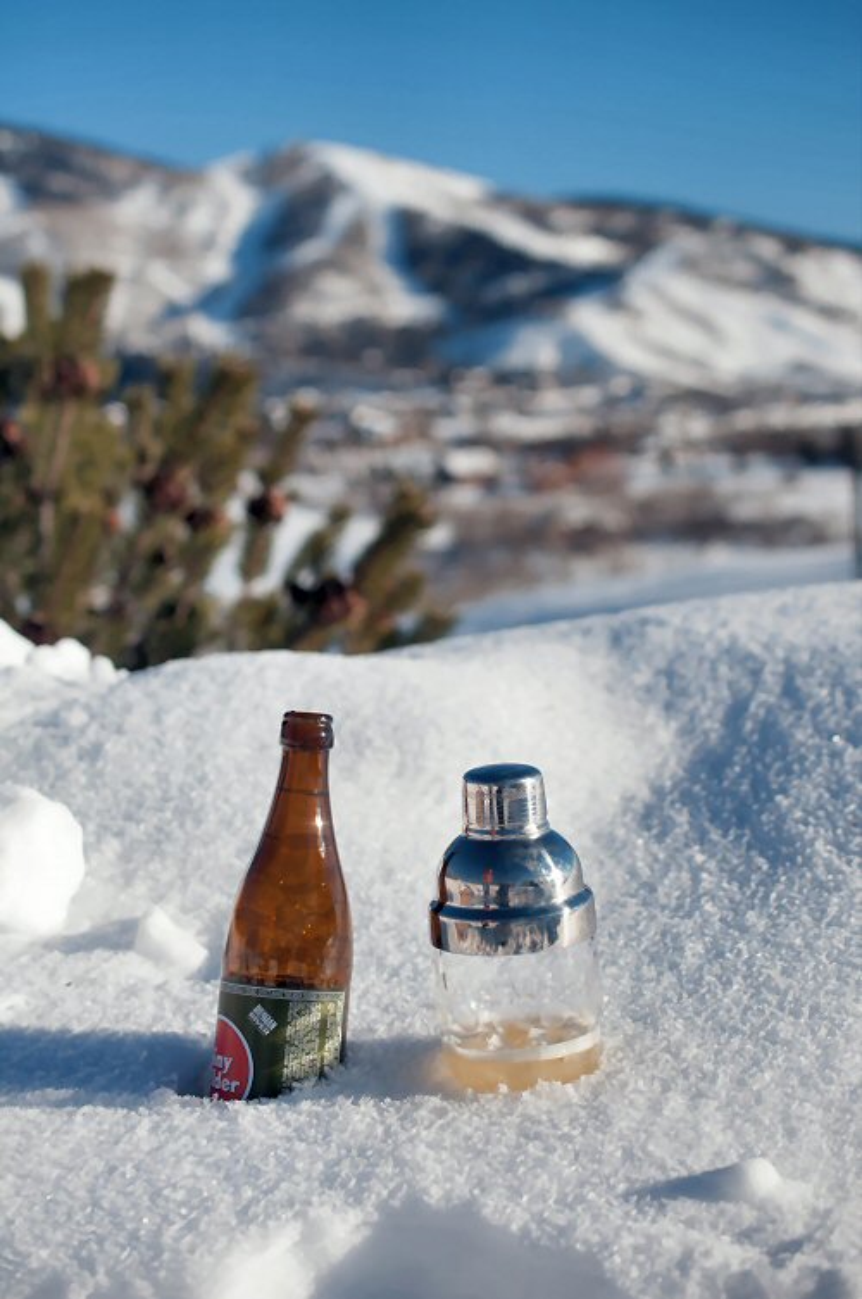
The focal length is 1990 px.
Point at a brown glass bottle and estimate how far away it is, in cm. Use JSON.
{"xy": [287, 934], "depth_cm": 106.6}
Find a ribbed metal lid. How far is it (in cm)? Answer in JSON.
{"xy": [504, 801], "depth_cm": 102.0}
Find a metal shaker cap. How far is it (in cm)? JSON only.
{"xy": [509, 872], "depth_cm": 101.3}
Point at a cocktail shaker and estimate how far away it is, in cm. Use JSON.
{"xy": [514, 942], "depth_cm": 100.8}
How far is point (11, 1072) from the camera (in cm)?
107.0
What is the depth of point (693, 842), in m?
1.232
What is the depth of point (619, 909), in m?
1.186
